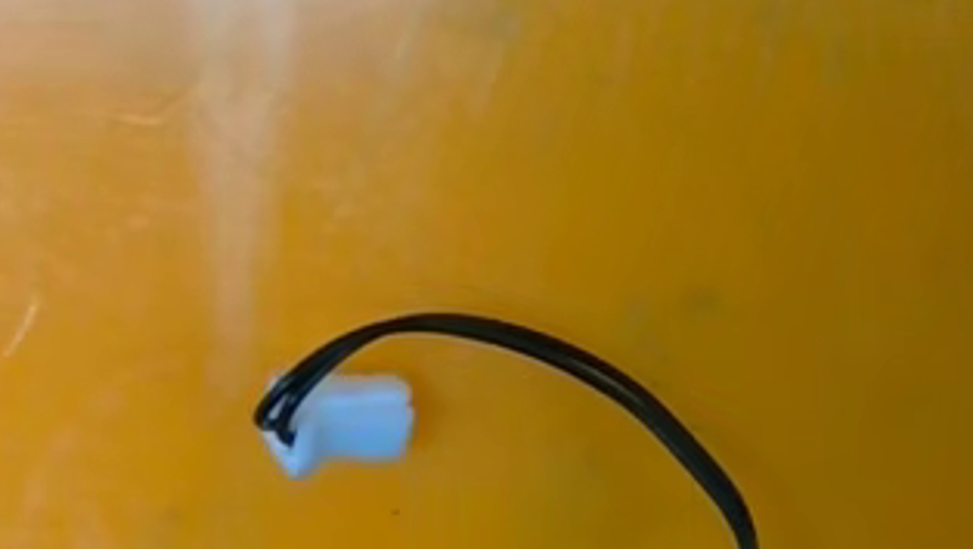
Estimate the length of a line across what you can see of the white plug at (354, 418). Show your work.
Physical size ≈ 1.0 cm
Endpoints: (264, 435), (410, 408)
Apparent size = √((410 − 264)² + (435 − 408)²) = 148 px
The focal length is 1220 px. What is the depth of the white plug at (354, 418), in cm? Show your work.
Distance = focal length × physical size / apparent size = 1220 × 1.0 / 148 = 8.2 cm
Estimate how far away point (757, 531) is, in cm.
8.7
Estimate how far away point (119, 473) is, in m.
0.086
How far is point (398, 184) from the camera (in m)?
0.079
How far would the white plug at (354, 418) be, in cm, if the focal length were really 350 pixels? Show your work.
Distance = focal length × physical size / apparent size = 350 × 1.0 / 148 = 2.4 cm
